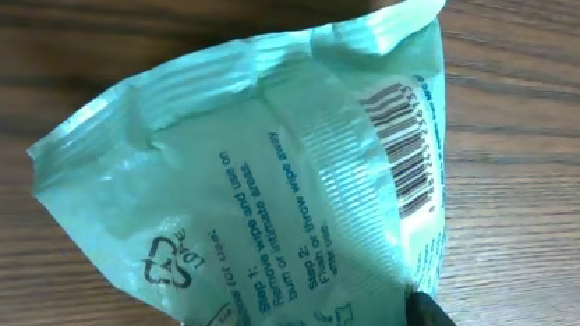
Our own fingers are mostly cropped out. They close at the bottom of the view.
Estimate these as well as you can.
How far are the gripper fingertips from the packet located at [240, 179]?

The packet located at [240, 179] is 4.0cm away.

